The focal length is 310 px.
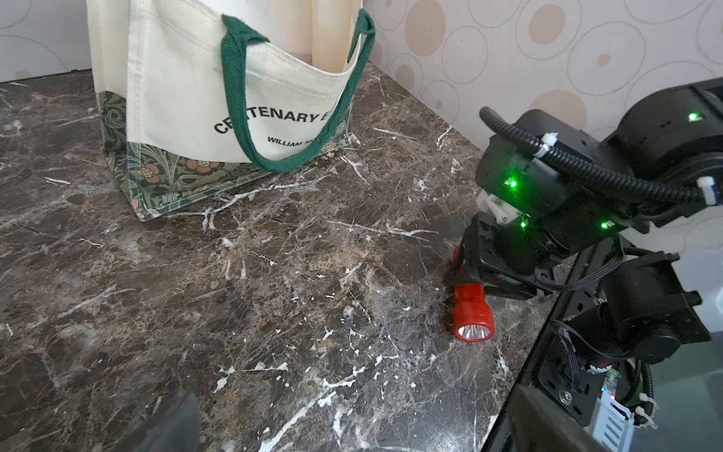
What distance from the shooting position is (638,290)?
1.096ft

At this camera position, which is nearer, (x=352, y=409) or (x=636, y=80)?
(x=352, y=409)

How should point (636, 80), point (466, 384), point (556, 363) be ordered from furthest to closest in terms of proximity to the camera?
point (636, 80)
point (556, 363)
point (466, 384)

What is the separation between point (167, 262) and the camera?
0.336 m

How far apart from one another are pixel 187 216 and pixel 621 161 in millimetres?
435

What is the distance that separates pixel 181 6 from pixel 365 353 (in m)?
0.331

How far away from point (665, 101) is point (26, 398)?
534 mm

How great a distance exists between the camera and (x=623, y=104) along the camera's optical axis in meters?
0.545

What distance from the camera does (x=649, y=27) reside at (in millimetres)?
489

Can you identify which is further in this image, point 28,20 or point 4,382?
point 28,20

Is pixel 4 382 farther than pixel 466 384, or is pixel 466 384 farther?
pixel 466 384

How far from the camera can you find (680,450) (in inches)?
15.18

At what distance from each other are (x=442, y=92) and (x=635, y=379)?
0.606 m

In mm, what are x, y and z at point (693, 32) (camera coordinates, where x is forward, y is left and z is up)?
(463, -474, 259)

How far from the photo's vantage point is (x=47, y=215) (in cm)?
32.7

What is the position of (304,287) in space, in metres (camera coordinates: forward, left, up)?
(0.366, 0.067, -0.068)

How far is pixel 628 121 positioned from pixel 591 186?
0.063 meters

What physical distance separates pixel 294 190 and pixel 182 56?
221mm

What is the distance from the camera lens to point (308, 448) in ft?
0.912

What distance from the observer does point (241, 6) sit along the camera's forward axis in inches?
16.94

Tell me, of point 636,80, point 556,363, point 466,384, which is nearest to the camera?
point 466,384

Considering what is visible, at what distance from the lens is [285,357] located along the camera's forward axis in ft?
1.037

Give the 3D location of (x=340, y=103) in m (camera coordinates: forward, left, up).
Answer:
(0.353, 0.024, 0.128)
